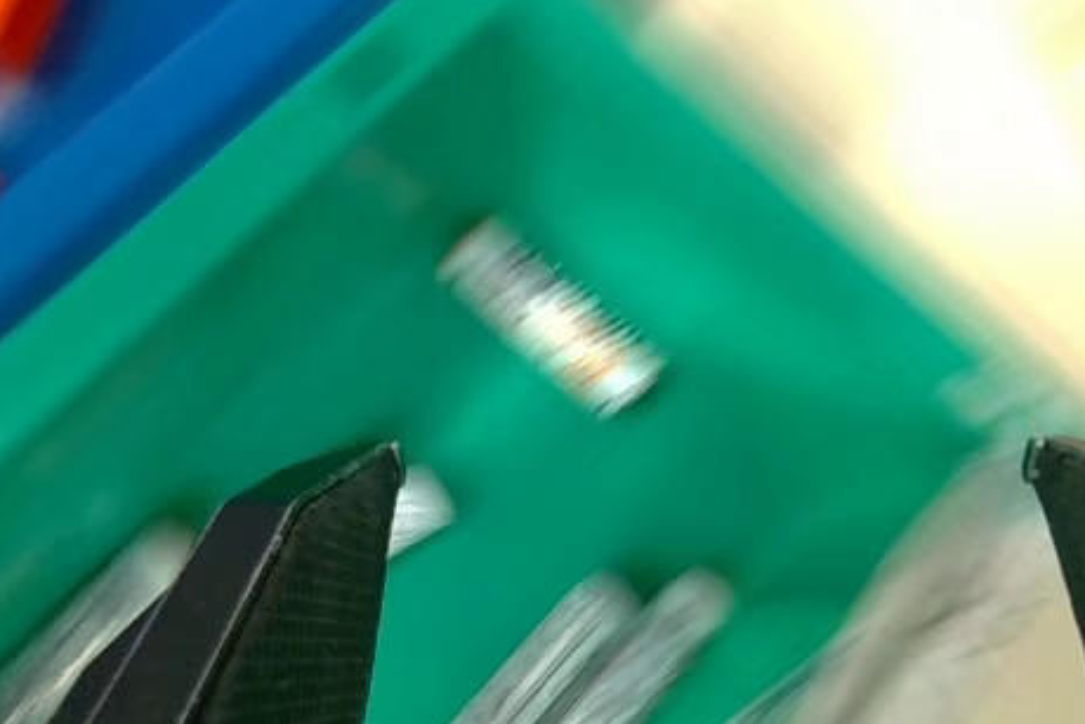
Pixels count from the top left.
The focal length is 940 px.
[request] Is the batteries at (548, 321) more than 0.04 metres in width? (yes/no)
[reply] no
[request] How long is the batteries at (548, 321) in reality?
[reply] 0.053 metres
